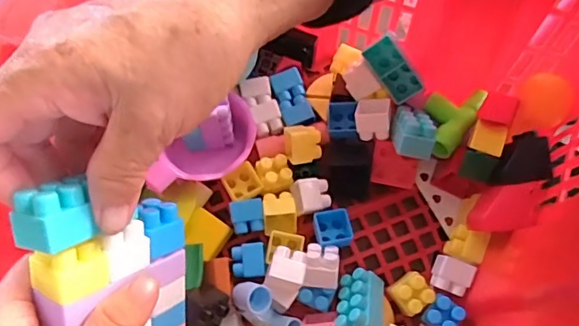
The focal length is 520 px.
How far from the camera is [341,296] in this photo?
354 millimetres

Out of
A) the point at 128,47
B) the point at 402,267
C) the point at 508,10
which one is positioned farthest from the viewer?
the point at 402,267

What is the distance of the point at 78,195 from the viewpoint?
212mm

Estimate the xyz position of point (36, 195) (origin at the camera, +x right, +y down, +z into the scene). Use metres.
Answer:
(-0.099, 0.013, 0.203)

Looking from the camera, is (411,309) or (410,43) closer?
(411,309)

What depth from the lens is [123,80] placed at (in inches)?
7.42

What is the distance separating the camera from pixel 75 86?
187 mm

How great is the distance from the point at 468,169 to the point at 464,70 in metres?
0.08

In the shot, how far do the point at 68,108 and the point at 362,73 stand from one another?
24.0cm

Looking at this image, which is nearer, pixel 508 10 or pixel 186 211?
pixel 508 10

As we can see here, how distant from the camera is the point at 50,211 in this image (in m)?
0.20

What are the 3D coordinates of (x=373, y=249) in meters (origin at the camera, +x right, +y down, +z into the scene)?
(0.062, 0.064, 0.382)

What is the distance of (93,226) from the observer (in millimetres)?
216

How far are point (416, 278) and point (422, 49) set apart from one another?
0.549ft

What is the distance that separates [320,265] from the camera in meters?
0.35

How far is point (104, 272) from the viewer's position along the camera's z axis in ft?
0.75

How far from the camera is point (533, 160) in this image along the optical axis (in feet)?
1.15

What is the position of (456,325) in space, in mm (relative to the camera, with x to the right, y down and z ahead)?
(113, 110, 349)

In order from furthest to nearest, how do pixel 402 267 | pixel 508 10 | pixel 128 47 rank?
pixel 402 267 → pixel 508 10 → pixel 128 47

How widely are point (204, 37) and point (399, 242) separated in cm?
24.5

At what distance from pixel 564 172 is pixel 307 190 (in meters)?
0.17

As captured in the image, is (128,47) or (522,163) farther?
(522,163)

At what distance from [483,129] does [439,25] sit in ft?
0.26
